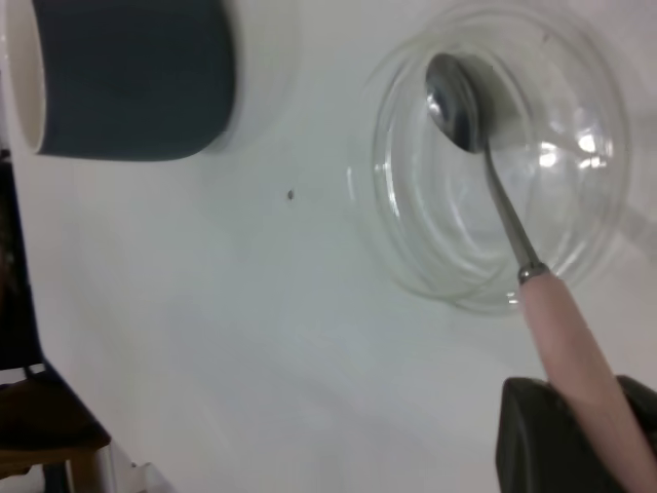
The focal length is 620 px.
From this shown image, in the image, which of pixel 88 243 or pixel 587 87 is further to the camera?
pixel 88 243

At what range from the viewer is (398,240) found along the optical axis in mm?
228

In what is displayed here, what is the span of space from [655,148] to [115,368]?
0.517 m

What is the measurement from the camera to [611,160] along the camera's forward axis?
0.520 feet

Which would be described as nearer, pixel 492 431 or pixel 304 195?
pixel 492 431

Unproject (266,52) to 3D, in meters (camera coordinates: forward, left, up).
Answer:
(0.279, 0.025, 0.089)

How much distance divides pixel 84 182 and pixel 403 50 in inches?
16.31

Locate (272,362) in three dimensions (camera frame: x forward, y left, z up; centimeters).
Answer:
(32.3, 2.6, -5.7)

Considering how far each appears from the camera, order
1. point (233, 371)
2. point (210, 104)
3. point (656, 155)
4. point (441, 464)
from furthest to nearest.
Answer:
point (233, 371)
point (210, 104)
point (441, 464)
point (656, 155)

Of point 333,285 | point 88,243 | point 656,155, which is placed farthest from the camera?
point 88,243

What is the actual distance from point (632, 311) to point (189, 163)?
266 millimetres

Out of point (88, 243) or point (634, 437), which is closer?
point (634, 437)

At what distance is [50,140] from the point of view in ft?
0.871

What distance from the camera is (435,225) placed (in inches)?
8.34

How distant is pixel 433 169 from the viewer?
0.683 ft

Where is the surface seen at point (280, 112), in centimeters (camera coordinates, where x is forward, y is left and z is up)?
(27.7, 1.9, 6.2)

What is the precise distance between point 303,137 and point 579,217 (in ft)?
0.429

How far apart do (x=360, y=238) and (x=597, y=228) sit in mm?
99

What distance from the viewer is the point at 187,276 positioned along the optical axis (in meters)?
0.396

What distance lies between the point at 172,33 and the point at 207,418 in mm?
245

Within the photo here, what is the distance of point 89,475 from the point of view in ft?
8.648

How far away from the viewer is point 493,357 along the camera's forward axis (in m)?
0.201

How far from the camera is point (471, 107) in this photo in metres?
0.183
